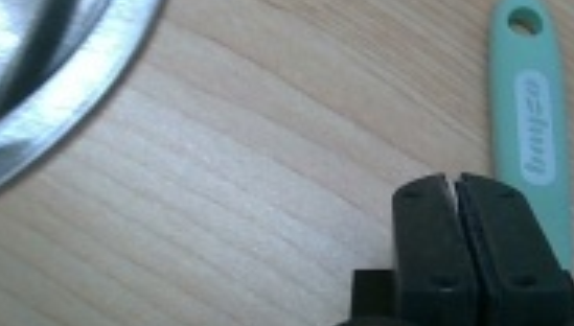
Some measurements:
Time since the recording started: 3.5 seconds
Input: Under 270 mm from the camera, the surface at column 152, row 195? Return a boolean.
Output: True
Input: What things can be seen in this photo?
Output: A shiny round-edged metal object, a mint-green handle and black gripper fingers are seen over a light wooden surface.
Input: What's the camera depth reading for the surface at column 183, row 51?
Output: ~145 mm.
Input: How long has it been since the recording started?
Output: 3.5 seconds
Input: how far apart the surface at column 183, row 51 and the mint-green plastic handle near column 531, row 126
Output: ~72 mm.
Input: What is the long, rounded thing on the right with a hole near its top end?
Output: A utensil or tool handle
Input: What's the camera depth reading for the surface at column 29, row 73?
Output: ~143 mm.
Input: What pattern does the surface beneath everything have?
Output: It has a light wood grain with fine darker lines running diagonally.
